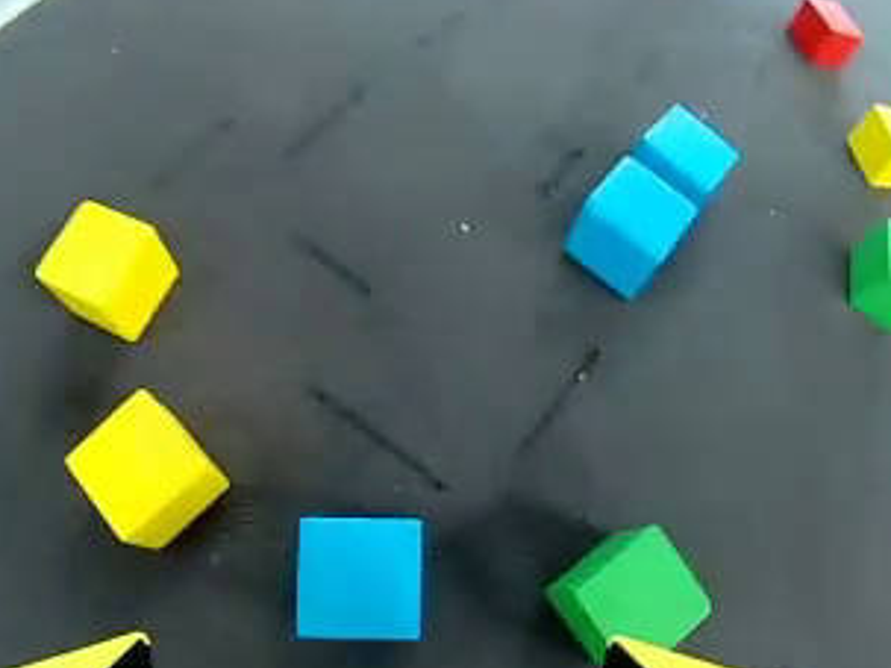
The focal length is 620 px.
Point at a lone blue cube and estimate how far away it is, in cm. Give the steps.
Position in the image: (363, 578)
Edges: (298, 578), (424, 578)
Size in the image = 424 − 298 = 126 px
Physical size ≈ 3.1 cm
Distance = focal length × physical size ÷ size in the image = 620 × 3.1 ÷ 126 = 15.3 cm
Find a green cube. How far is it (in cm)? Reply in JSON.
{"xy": [627, 587], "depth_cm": 14.3}
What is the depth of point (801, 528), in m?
0.175
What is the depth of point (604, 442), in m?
0.183
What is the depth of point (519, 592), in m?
0.172
